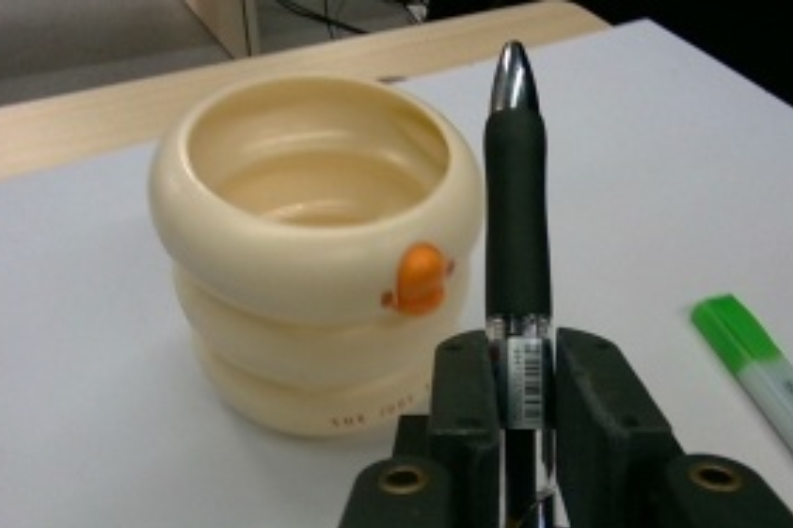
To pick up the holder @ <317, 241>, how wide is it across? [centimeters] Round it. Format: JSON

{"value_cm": 9}

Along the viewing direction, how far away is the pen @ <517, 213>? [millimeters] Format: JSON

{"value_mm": 91}

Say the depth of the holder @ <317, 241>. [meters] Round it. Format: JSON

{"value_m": 0.16}

